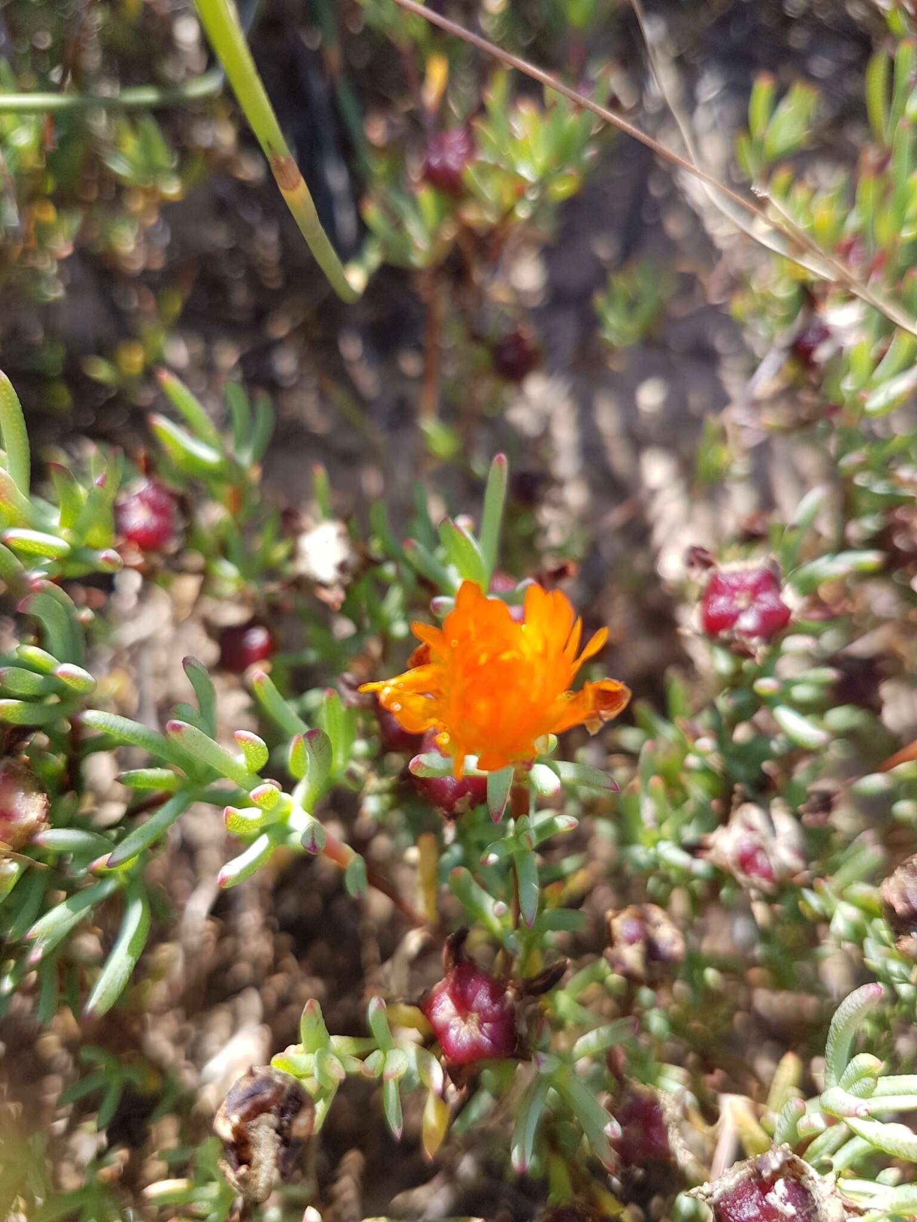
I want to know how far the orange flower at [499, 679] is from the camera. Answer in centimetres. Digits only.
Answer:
12.1
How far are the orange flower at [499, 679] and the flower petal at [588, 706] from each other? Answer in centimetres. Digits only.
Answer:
1.0
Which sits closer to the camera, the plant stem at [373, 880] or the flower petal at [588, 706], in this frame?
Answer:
flower petal
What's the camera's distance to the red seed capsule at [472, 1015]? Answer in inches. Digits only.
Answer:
5.4
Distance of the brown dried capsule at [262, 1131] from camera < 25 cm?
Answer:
Yes.
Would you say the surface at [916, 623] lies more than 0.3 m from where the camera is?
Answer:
No.
